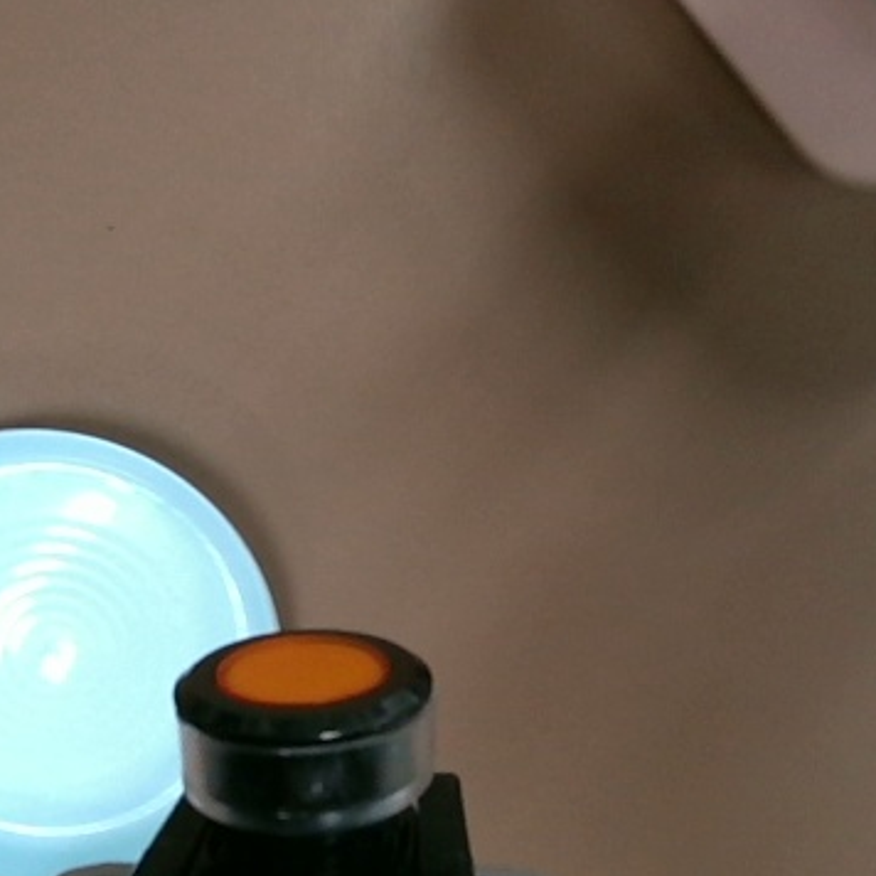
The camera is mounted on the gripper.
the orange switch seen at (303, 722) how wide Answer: 32 mm.
